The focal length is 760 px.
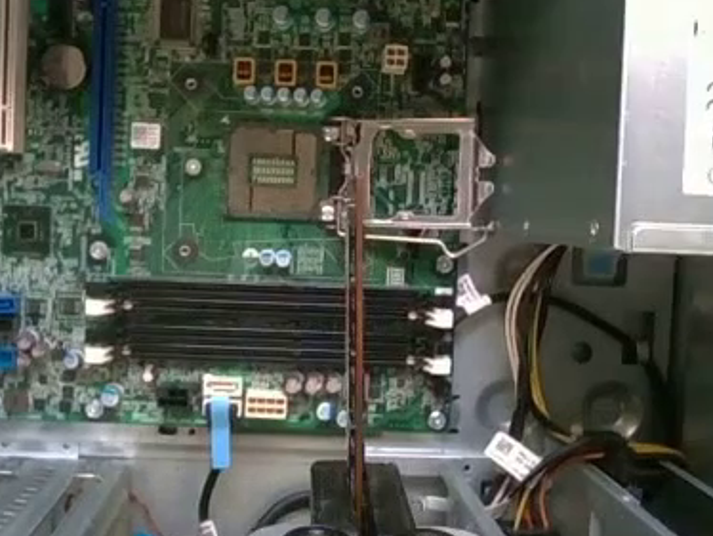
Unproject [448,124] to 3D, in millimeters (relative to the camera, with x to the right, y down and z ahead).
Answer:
(39, -62, 327)

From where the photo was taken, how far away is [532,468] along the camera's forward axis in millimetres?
329

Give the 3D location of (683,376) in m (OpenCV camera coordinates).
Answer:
(0.152, 0.051, 0.363)

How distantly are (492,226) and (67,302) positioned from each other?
7.56 inches

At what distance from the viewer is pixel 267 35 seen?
0.336m

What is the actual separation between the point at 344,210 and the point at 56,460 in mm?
176

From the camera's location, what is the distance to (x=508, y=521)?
33.8 centimetres

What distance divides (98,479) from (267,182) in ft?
0.500

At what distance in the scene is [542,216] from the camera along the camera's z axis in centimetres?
26.7

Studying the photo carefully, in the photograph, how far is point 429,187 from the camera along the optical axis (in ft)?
1.140

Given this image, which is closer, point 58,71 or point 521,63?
point 521,63

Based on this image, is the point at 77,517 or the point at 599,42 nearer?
the point at 599,42

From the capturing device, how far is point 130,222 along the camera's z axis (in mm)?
336

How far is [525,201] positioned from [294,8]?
0.139 m

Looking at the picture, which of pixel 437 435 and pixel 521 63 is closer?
pixel 521 63

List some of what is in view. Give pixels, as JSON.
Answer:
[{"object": "ram", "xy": [355, 304]}]

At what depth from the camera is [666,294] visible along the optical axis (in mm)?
373

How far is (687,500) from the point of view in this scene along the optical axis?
286 mm
